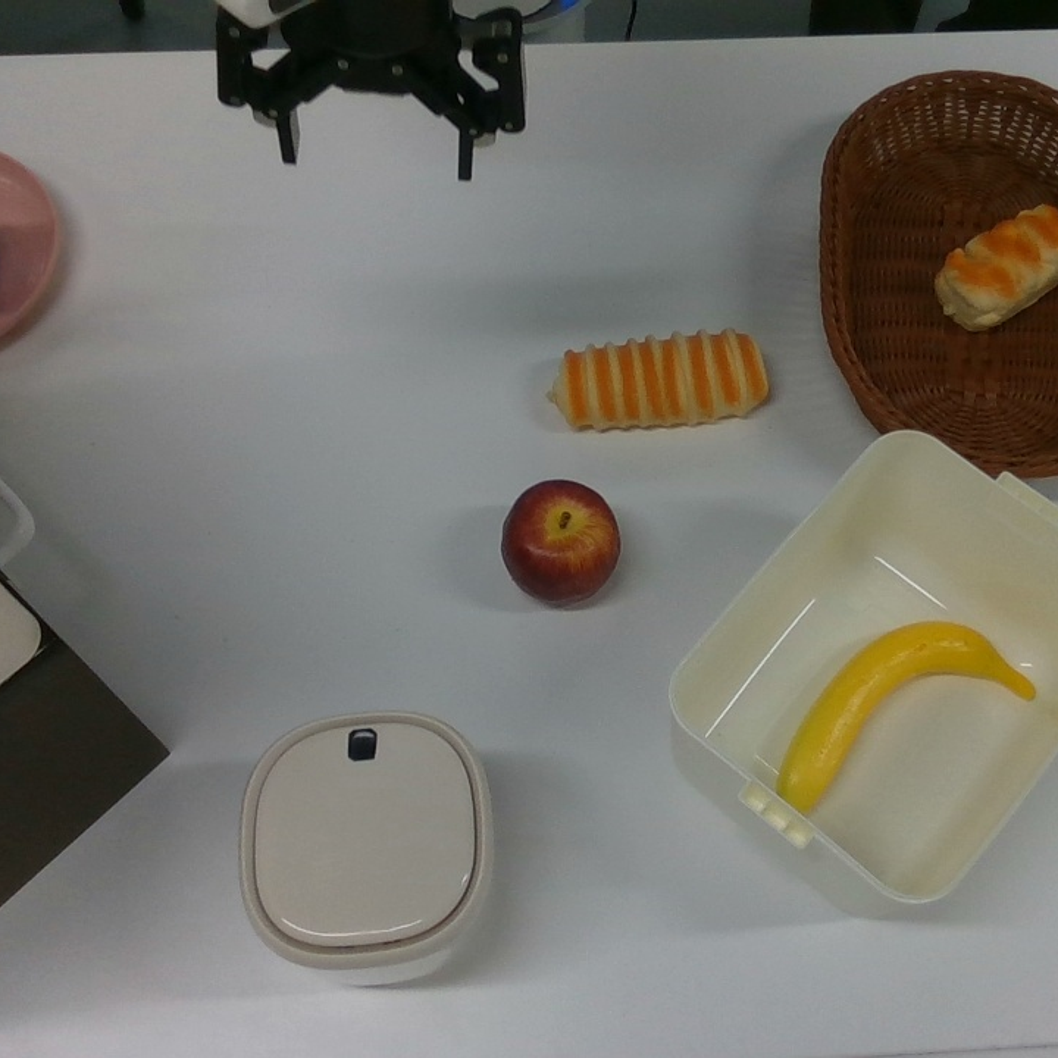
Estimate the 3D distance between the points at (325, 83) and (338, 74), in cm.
1.2
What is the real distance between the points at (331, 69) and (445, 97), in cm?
5.7
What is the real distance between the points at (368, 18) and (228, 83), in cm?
10.7
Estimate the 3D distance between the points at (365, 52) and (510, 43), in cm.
7.4
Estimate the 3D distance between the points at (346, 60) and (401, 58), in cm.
2.6
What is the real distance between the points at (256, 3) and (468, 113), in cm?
16.6
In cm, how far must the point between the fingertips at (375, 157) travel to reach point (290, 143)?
4.5
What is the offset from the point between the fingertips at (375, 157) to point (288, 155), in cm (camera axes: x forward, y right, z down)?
-1.7, -4.2, 0.3
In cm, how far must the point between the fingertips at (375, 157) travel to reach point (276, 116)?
6.2
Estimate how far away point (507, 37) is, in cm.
61.6
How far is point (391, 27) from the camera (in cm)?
57.1
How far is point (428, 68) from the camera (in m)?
0.627
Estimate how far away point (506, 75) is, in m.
0.629
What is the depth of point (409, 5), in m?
0.564
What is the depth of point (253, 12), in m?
0.505
